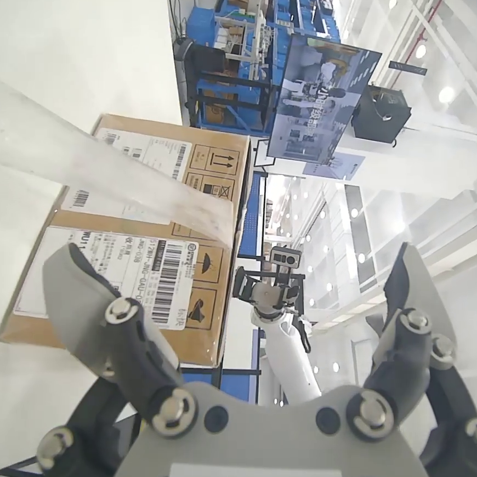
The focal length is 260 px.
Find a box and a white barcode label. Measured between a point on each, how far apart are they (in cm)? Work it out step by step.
Box: at (178, 271), depth ≈ 22.1 cm
White barcode label: at (154, 271), depth ≈ 21.7 cm
Gap in the image plane ≈ 1.9 cm
Depth gap = 22.1 - 21.7 = 0.4 cm
Total distance = sqrt(gap in the image plane^2 + depth gap^2) = sqrt(1.9^2 + 0.4^2) = 1.9 cm
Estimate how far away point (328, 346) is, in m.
5.784
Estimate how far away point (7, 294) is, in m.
0.184
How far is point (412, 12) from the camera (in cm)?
433.9
